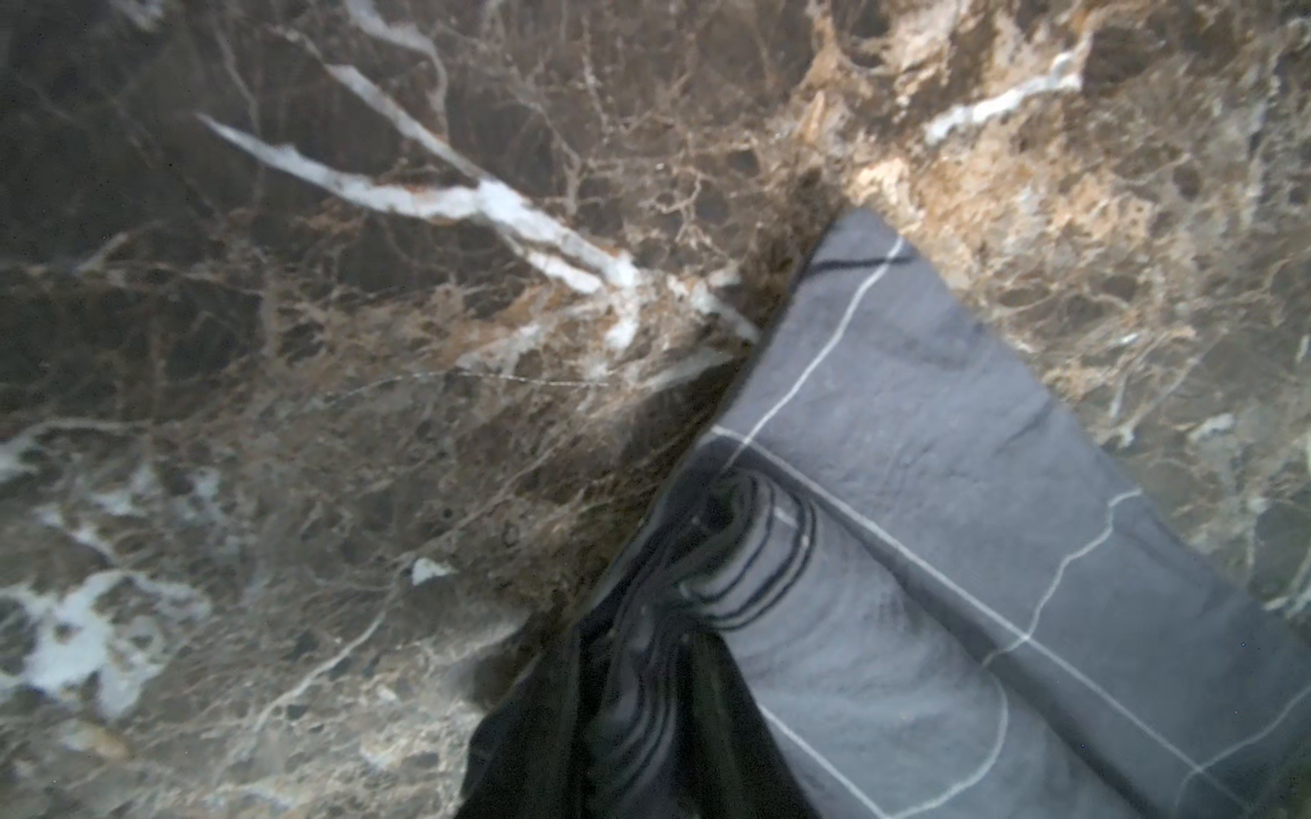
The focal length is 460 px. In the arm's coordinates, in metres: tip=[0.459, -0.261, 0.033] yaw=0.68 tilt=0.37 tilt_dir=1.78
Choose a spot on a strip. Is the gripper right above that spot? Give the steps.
Strip: at (922, 495)
Spot straight below the gripper: (648, 659)
Error right in the image ≈ 0.067 m
Error up in the image ≈ 0.027 m
Image right, in the arm's axes = (cos(yaw), sin(yaw)) = (cos(0.68), sin(0.68)) = (0.778, 0.629)
Image up, in the arm's axes = (-sin(yaw), cos(yaw)) = (-0.629, 0.778)
Move = error right × image right + error up × image up = 0.067 × (0.778, 0.629) + 0.027 × (-0.629, 0.778) = (0.035, 0.063) m
Goal = tip + move = (0.459, -0.261) + (0.035, 0.063) = (0.494, -0.198) m
Length of the move = √(0.035² + 0.063²) = 0.072 m
Lined up (within 0.02 m)? 0.072 ≥ 0.02, so no
